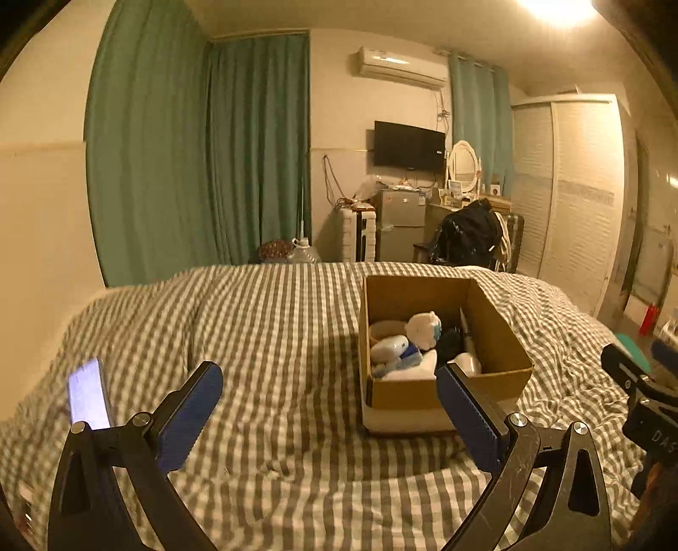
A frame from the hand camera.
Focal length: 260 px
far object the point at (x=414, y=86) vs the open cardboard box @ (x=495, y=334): point at (x=414, y=86)
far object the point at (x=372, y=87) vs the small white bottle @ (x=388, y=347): point at (x=372, y=87)
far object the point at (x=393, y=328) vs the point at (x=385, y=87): point at (x=385, y=87)
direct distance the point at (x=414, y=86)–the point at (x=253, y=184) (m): 1.8
